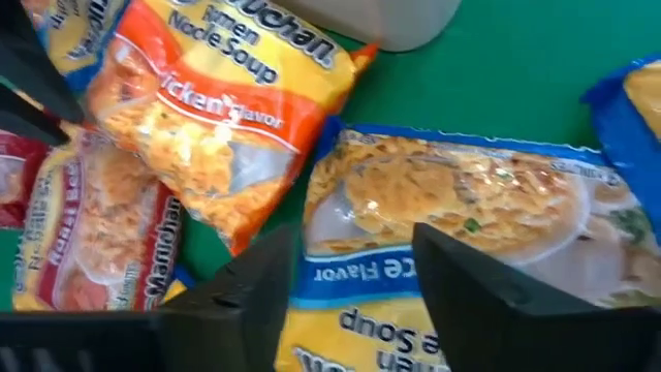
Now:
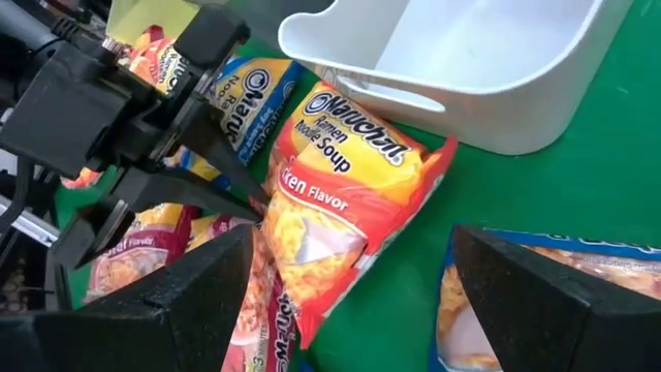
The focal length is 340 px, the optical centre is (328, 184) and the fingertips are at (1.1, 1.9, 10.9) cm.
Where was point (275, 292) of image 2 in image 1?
[153, 222]
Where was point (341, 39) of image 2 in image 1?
out of view
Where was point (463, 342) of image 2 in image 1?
[319, 231]
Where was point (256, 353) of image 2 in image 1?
[120, 293]
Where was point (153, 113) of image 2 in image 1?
out of view
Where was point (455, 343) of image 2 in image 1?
[314, 233]
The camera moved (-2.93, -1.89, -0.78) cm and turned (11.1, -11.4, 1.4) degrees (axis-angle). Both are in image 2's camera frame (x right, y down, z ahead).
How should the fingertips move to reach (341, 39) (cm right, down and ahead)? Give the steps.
Match in image 1: out of view, so can't triangulate
Estimated depth ≈ 20.8 cm
Right of the camera = (x − centre x) × depth / focal length = (341 − 328) × 20.8 / 340 = 0.8 cm
Down from the camera = (y − centre y) × depth / focal length = (39 − 184) × 20.8 / 340 = -8.9 cm
Offset = (right, down, depth) − fingertips = (0.8, -8.9, 20.8) − (1.1, 1.9, 10.9) = (-0.3, -10.8, 9.9) cm
Between the fingers? no
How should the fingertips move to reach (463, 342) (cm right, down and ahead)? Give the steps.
Match in image 1: (319, 231)
Lens distortion: small
With the camera's turn undone = (319, 231) rotated by (-11.1, 11.4, -1.4) degrees = (391, 302)
Parallax in x = 391 − 463 = -72 px
Pixels from centre = 391 − 328 = 63 px
Depth = (focal length × move right − pixels from centre × move ahead) / parallax = (340 × (-2.93) − 63 × (-0.78)) / (-72) = (-996.2 − (-49.14)) / (-72) = -947.06 / (-72) = 13.2 cm
Right of the camera = (x − centre x) × depth / focal length = (463 − 328) × 13.2 / 340 = 5.2 cm
Down from the camera = (y − centre y) × depth / focal length = (342 − 184) × 13.2 / 340 = 6.1 cm
Offset = (right, down, depth) − fingertips = (5.2, 6.1, 13.2) − (1.1, 1.9, 10.9) = (4.1, 4.2, 2.3) cm
Between the fingers? no
